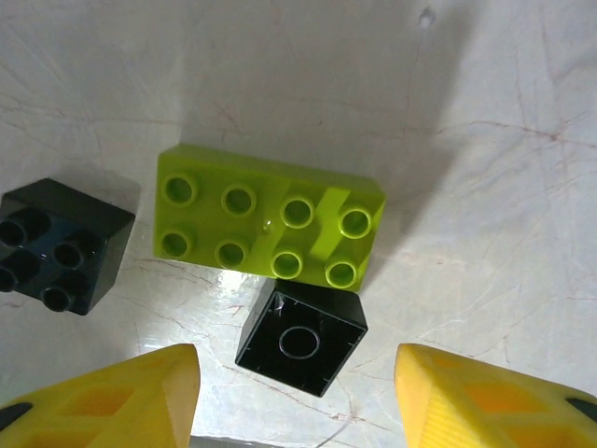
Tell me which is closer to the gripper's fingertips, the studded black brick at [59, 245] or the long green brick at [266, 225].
the long green brick
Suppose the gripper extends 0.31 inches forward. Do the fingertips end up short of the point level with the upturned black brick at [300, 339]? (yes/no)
yes
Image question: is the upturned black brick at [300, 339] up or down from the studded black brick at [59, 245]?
down
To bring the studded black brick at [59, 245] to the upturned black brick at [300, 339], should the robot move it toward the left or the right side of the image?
right
